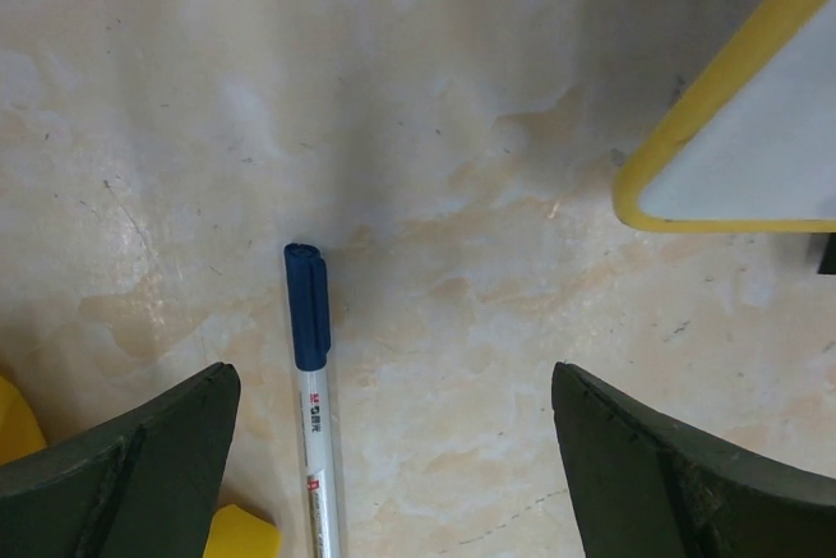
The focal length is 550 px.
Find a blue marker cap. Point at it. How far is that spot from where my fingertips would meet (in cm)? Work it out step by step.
Where the fingertips would meet: pixel (393, 378), depth ~ 14.9 cm
Blue marker cap: pixel (306, 271), depth ~ 17.6 cm
Forward = object depth - fingertip depth = 17.6 - 14.9 = 2.7 cm
Right of the fingertips ~ -2.8 cm
Down from the fingertips ~ -3.1 cm
Distance = sqrt(forward**2 + right**2 + down**2) = sqrt(2.7**2 + (-2.8)**2 + (-3.1)**2) = 5.0 cm
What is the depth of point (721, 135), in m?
0.114
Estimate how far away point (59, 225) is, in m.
0.175
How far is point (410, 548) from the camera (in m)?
0.226
